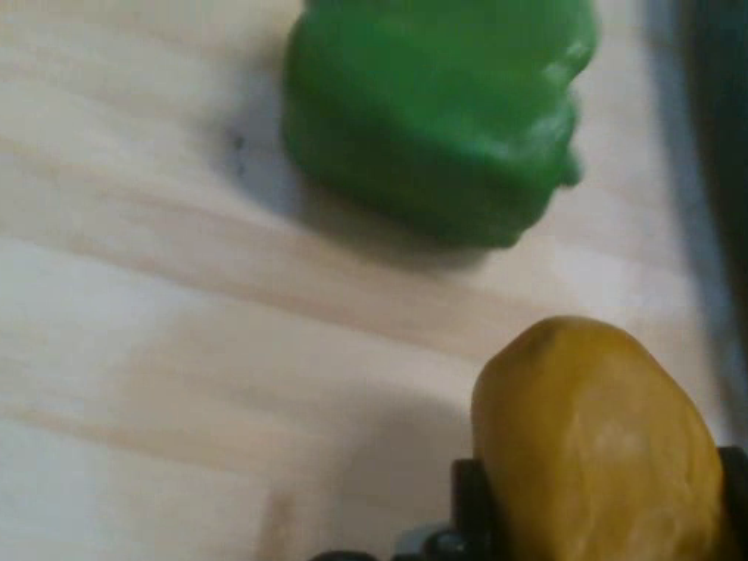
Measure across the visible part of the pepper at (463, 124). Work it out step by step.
Actual size ≈ 8.0 cm
Endpoints: (281, 124), (577, 124)
Size in the image = 577 - 281 = 296 px
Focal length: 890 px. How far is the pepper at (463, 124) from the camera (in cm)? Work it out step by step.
Depth = focal length × actual size / size in the image = 890 × 8.0 / 296 = 24.1 cm
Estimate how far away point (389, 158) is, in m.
0.236
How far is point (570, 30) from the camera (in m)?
0.242
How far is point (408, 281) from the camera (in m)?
0.263
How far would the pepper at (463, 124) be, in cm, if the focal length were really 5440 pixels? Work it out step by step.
Depth = focal length × actual size / size in the image = 5440 × 8.0 / 296 = 147.0 cm
